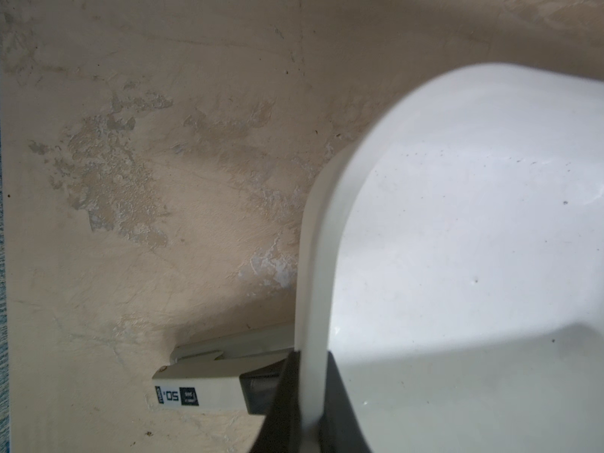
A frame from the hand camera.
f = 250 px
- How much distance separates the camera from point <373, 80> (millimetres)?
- Its depth is about 185 millimetres.
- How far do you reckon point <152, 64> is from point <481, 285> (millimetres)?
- Estimated: 284 millimetres.
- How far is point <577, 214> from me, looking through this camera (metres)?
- Approximately 0.156 metres.
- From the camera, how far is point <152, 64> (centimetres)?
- Maybe 20.7 centimetres.
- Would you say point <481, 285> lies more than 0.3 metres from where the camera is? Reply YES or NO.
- NO
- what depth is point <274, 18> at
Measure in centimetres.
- Approximately 19.0 centimetres.
